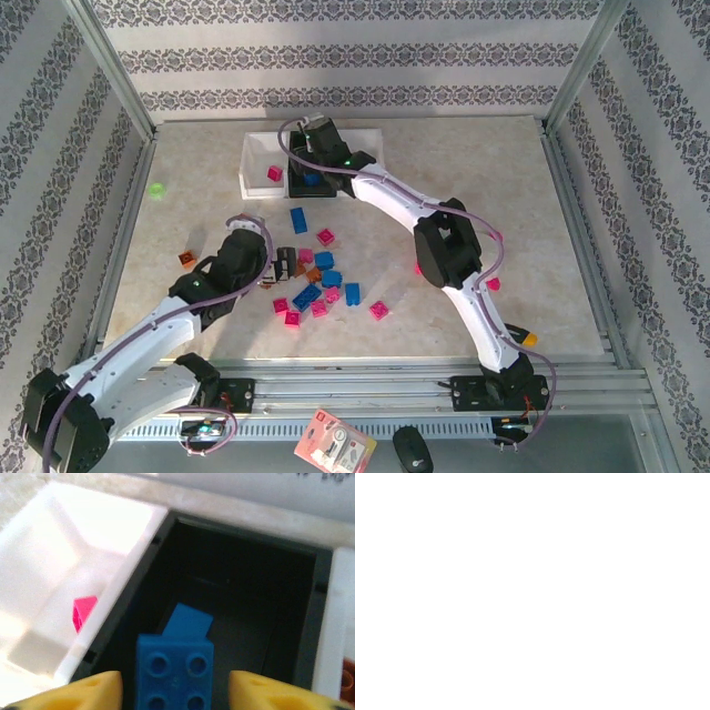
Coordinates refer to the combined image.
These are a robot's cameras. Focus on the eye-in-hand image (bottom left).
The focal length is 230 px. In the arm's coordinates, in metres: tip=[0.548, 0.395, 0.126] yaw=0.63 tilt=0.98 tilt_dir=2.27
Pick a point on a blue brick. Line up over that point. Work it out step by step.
Blue brick: pixel (174, 670)
Where the gripper would land: (175, 682)
Gap right in the image ~ 0.001 m
Gap up in the image ~ 0.002 m
Image right, in the arm's axes = (cos(yaw), sin(yaw)) = (cos(0.63), sin(0.63)) = (0.808, 0.589)
Image up, in the arm's axes = (-sin(yaw), cos(yaw)) = (-0.589, 0.808)
Move = gap right * image right + gap up * image up = 0.001 * (0.808, 0.589) + 0.002 * (-0.589, 0.808) = (0.000, 0.002) m
New position = tip + move = (0.548, 0.395) + (0.000, 0.002) = (0.548, 0.397) m
Length of the move = sqrt(0.000**2 + 0.002**2) = 0.002 m
Lined up to begin with (within 0.02 m)? 0.002 < 0.02, so yes
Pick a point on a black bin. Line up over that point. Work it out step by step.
Black bin: pixel (250, 600)
Where the gripper would land: (175, 682)
Gap right in the image ~ 0.062 m
Gap up in the image ~ 0.091 m
Image right, in the arm's axes = (cos(yaw), sin(yaw)) = (cos(0.63), sin(0.63)) = (0.808, 0.589)
Image up, in the arm's axes = (-sin(yaw), cos(yaw)) = (-0.589, 0.808)
Move = gap right * image right + gap up * image up = 0.062 * (0.808, 0.589) + 0.091 * (-0.589, 0.808) = (-0.004, 0.110) m
New position = tip + move = (0.548, 0.395) + (-0.004, 0.110) = (0.544, 0.505) m
Length of the move = sqrt((-0.004)**2 + 0.110**2) = 0.110 m
Lined up to begin with (within 0.02 m)? 0.110 >= 0.02, so no
